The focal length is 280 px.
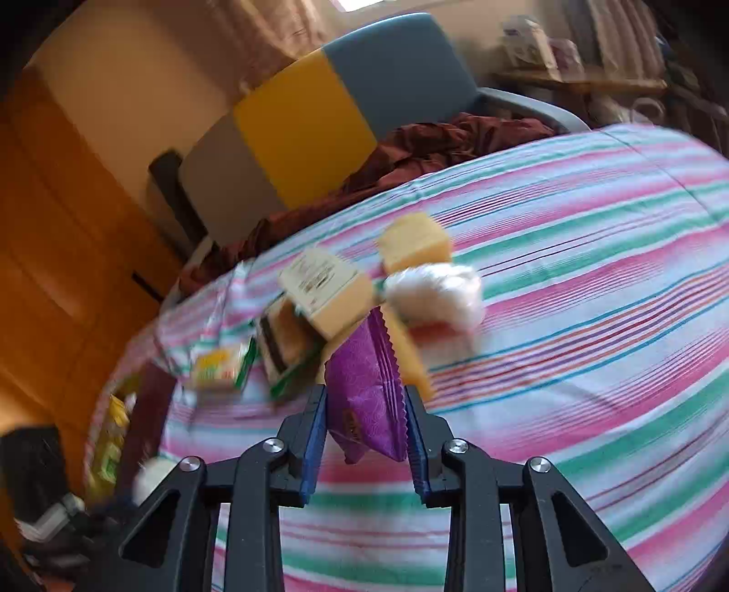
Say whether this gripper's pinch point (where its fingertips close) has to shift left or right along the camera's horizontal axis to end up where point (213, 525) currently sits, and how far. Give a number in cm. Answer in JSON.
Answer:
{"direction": "left", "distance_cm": 4.4}

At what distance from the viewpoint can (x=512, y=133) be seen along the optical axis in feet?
1.24

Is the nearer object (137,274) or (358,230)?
(358,230)

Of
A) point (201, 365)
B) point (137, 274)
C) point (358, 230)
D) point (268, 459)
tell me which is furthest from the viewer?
point (137, 274)

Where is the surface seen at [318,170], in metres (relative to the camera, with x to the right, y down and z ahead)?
(-0.145, -0.477, 0.808)

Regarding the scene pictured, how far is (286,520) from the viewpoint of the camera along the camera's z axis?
0.15 m

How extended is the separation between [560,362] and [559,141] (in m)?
0.34

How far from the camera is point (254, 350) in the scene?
27.3 centimetres

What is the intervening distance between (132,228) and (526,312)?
167.0cm

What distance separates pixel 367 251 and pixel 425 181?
14.1 centimetres

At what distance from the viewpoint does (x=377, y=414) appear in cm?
9.5

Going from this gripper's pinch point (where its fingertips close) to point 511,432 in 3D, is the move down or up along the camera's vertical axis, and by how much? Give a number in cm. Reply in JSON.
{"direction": "down", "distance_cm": 2.4}

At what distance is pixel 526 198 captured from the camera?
0.23 metres

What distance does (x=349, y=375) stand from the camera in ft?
0.35

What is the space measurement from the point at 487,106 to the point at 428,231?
74.1 cm

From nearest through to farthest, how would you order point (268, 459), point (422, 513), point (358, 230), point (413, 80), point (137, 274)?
point (268, 459), point (422, 513), point (358, 230), point (413, 80), point (137, 274)

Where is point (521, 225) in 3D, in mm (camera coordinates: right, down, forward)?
(141, -84, 212)

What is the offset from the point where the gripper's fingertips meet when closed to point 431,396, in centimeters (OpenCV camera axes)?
(4.0, 1.0, 3.3)

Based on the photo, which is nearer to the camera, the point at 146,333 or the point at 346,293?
the point at 346,293

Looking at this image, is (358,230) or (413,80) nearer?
(358,230)

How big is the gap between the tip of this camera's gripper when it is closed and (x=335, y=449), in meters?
0.07

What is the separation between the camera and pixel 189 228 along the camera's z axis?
104.5 centimetres

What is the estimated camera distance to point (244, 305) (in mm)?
345

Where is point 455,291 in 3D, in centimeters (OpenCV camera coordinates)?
(5.6, -1.7, 16.4)

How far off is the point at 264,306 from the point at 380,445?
27.3 cm

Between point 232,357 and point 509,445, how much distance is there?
25.0 cm

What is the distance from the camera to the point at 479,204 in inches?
10.11
